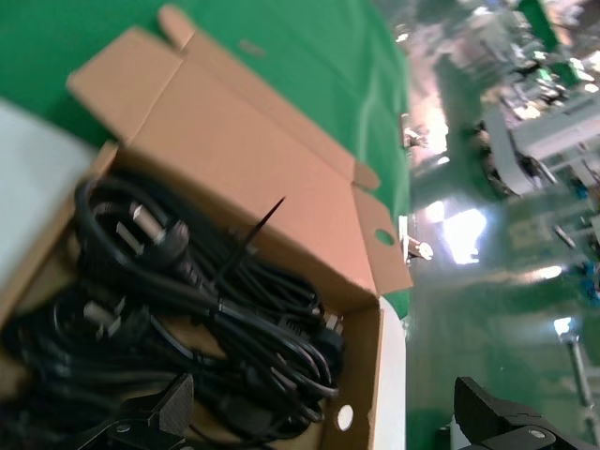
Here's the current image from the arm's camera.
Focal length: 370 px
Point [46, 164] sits 23.3 cm from the camera.
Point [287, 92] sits 44.1 cm from the camera.
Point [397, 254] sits 39.6 cm from the camera.
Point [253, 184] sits 29.3 cm from the camera.
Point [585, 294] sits 370.8 cm from the camera.
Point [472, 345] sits 205.8 cm from the camera.
